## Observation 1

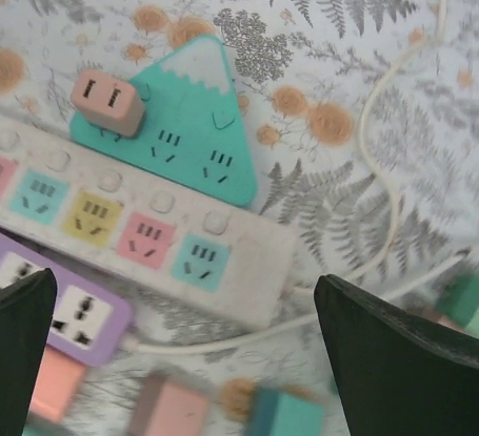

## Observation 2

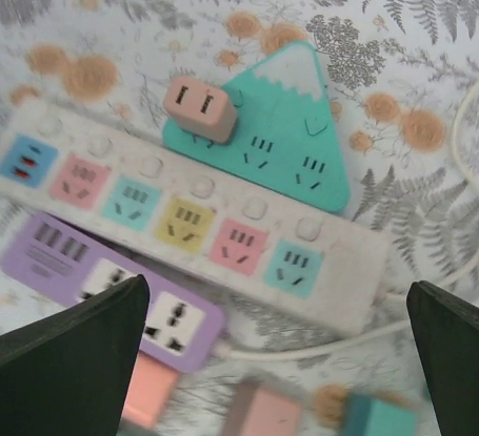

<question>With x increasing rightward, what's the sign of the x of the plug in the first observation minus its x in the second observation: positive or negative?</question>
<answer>Negative.</answer>
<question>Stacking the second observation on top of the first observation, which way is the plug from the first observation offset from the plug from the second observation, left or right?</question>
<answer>Left.</answer>
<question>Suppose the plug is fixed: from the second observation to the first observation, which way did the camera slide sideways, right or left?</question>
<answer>Right.</answer>
